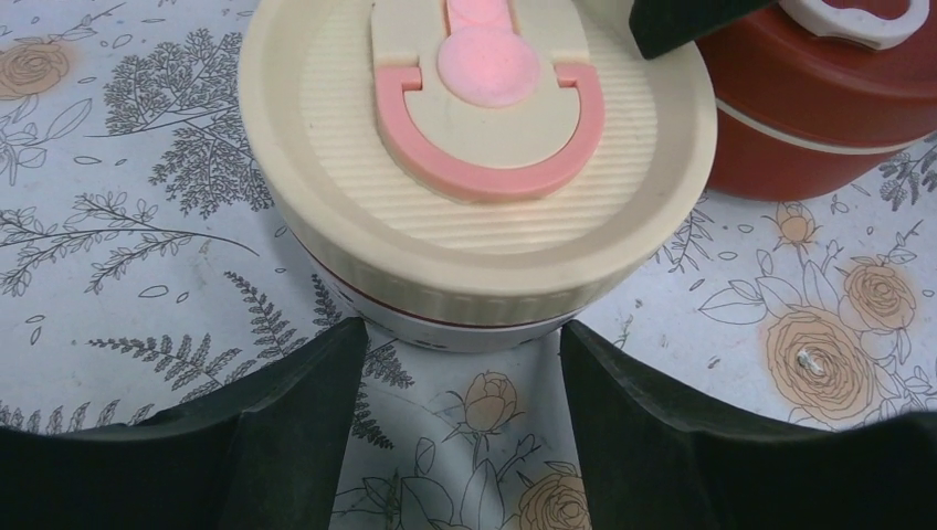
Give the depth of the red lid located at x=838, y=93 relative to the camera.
roughly 13.0cm
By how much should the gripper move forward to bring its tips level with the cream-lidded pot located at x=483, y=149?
roughly 0.7cm
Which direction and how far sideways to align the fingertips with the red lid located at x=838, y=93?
right by 10.4cm
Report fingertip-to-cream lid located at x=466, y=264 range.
roughly 5.8cm
